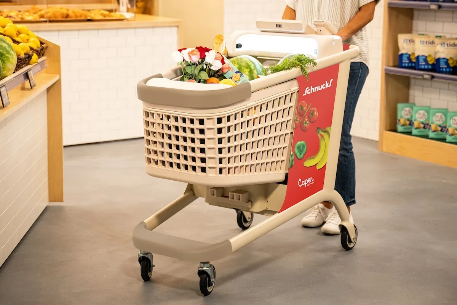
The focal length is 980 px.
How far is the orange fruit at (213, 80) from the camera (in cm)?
425.6
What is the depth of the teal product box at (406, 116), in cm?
906.8
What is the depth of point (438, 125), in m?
8.575
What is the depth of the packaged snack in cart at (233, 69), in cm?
431.3
